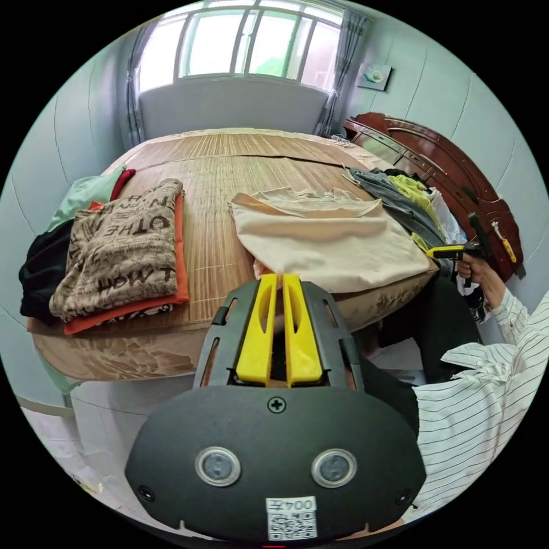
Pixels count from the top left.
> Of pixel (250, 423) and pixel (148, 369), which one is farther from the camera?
Pixel (148, 369).
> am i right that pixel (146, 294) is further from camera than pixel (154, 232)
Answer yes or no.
No.
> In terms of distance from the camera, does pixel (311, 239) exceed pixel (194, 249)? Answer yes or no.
Yes.
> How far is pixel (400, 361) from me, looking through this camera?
0.808 m.
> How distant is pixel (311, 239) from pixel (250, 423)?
0.395 m.
